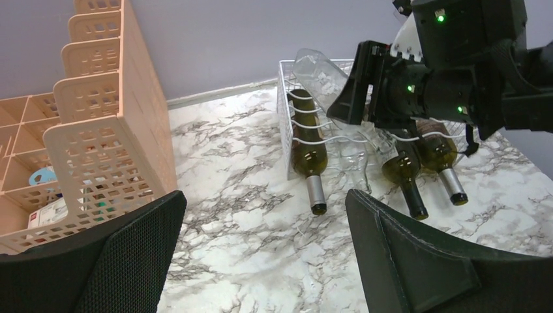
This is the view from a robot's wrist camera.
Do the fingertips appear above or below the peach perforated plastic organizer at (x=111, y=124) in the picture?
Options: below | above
below

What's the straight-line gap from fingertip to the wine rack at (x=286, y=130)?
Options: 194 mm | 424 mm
424 mm

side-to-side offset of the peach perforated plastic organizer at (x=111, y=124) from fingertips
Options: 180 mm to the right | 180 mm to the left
180 mm to the left

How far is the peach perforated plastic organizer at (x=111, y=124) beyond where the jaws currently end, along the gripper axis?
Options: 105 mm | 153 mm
153 mm

